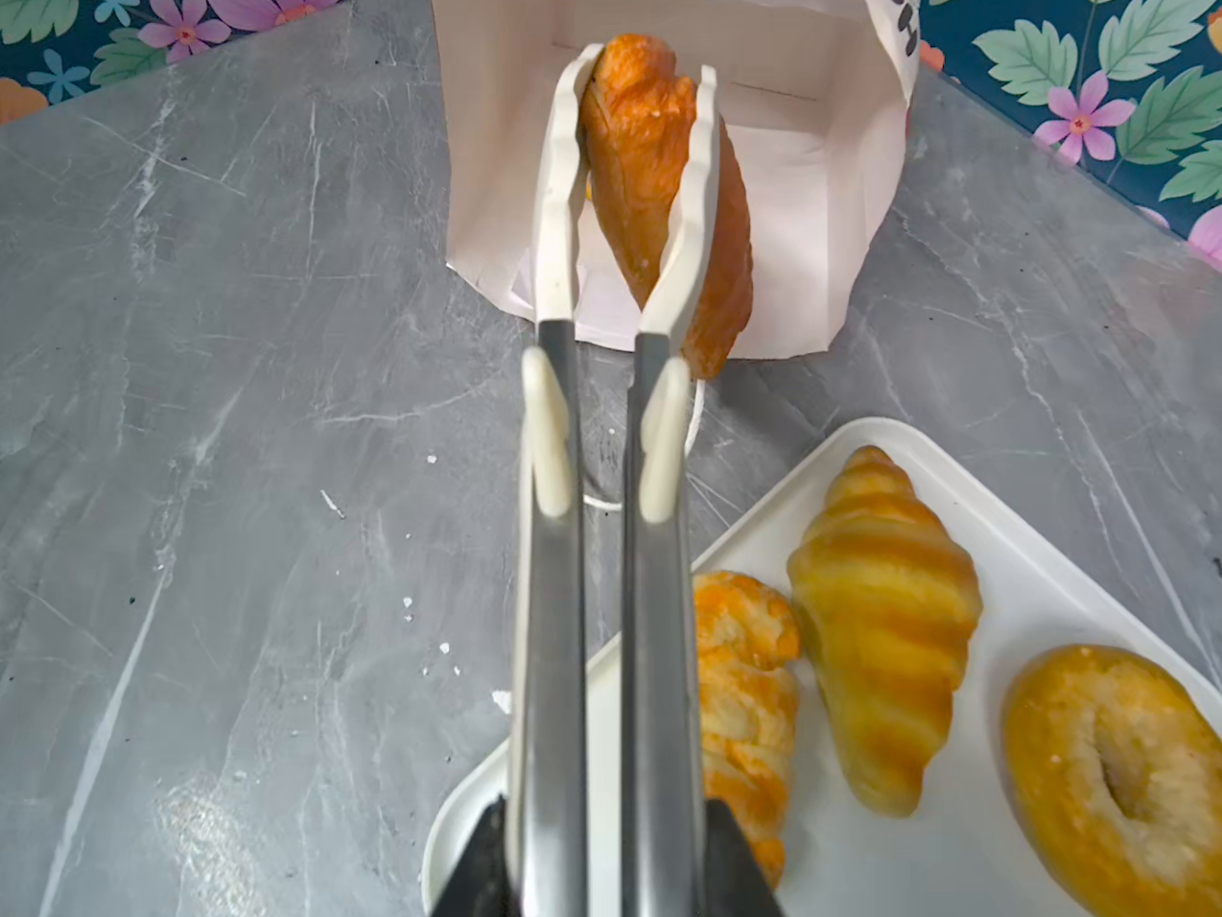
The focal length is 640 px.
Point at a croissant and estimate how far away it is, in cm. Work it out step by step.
Pixel: (883, 608)
Opposite edges: (809, 654), (982, 603)
Span in pixels = sqrt((982 - 809)**2 + (654 - 603)**2) = 180 px
Real span ~ 7.3 cm
Distance = focal length * real span / span in pixels = 640 * 7.3 / 180 = 26.0 cm
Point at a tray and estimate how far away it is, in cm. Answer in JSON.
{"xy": [934, 905], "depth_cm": 25.2}
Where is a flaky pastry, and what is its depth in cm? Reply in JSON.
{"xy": [744, 688], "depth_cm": 24.1}
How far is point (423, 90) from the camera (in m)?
0.460
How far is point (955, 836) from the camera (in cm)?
26.4
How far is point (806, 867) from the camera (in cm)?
25.7
